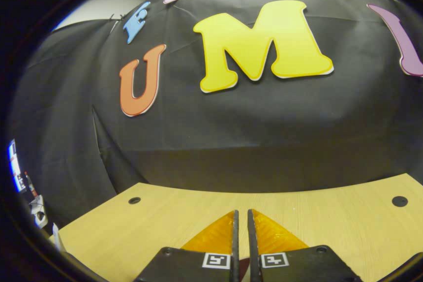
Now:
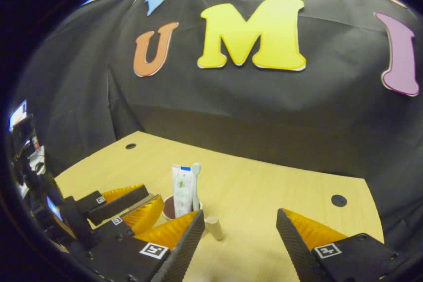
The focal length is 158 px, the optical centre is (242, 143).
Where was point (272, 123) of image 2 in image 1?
[314, 142]
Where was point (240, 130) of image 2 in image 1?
[275, 159]
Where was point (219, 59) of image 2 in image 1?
[229, 77]
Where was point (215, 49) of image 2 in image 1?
[221, 66]
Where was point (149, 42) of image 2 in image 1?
[134, 72]
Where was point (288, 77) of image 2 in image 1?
[318, 83]
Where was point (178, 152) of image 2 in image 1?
[196, 202]
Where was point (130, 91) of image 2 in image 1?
[121, 135]
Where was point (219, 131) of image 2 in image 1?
[247, 166]
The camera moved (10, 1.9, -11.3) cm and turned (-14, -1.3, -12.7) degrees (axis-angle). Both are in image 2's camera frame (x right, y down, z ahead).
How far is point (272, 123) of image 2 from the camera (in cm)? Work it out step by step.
In image 1: (314, 142)
Lens distortion: too large to triangulate
Depth by eye ≈ 45.9 cm
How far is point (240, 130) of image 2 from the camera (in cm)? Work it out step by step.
In image 1: (275, 159)
Lens distortion: small
Without the rotation = (275, 159) rotated by (14, 1.3, 12.7) degrees = (279, 128)
Shift in x = 279 - 240 = 39 px
Pixels from centre = 279 - 242 = 37 px
Depth = (focal length * move right - pixels from centre * move ahead) / shift = (158 * 10 - 37 * (-11.3)) / 39 = (1580 - (-418.1)) / 39 = 1998.1 / 39 = 51.2 cm
